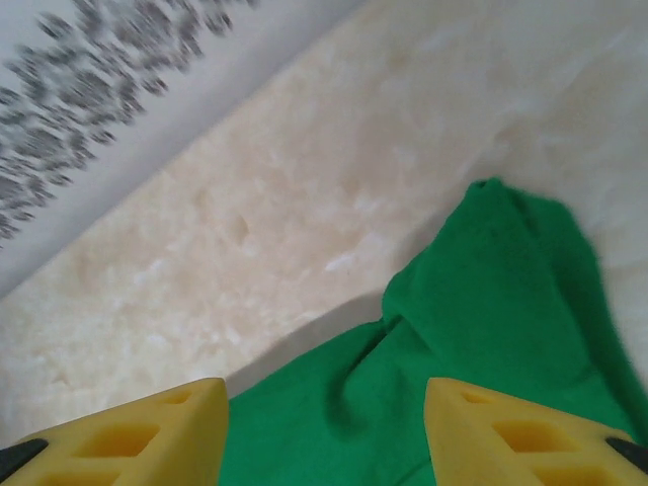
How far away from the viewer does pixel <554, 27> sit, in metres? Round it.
Approximately 0.17 metres
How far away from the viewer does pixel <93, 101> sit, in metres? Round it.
Approximately 0.25 metres
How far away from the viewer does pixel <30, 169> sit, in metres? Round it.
Approximately 0.28 metres
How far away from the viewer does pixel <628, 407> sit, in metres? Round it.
Approximately 0.13 metres
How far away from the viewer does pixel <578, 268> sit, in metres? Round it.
Approximately 0.14 metres
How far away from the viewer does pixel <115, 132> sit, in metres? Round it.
Approximately 0.27 metres
